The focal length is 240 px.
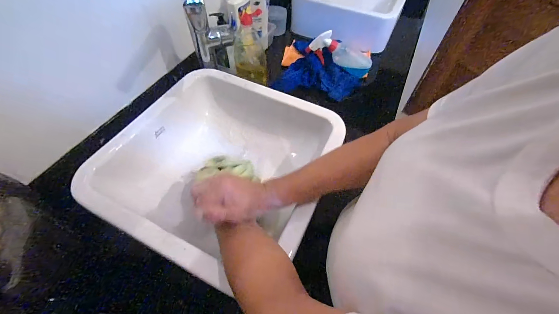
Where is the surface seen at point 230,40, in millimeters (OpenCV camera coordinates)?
(-117, -276, 580)

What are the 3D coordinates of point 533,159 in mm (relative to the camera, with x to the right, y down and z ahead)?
(168, 2, 161)

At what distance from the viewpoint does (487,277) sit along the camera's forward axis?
5.33 inches

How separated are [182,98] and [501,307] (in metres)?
0.59

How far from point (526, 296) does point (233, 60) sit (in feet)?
2.43

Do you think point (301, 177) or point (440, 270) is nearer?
point (440, 270)

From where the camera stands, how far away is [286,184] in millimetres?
382

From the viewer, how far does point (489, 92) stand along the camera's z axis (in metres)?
0.21

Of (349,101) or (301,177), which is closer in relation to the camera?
(301,177)

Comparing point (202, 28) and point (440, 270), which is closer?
point (440, 270)

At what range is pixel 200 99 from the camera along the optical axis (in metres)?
0.58

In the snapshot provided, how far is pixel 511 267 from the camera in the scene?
13.1 cm

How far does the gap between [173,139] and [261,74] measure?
317 mm

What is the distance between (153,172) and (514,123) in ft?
1.81

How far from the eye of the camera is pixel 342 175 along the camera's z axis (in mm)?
374

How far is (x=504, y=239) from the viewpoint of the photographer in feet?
0.47

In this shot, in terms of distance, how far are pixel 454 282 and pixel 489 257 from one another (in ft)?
0.08

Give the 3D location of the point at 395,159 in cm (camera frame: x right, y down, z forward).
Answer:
(13.0, 0.2, 27.3)

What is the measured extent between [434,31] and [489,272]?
1672mm

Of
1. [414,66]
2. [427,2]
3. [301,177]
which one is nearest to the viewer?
[301,177]

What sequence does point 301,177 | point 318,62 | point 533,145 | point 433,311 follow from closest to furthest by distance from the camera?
point 433,311
point 533,145
point 301,177
point 318,62

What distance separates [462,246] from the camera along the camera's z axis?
0.511ft

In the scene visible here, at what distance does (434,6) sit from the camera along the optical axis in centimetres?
130.8
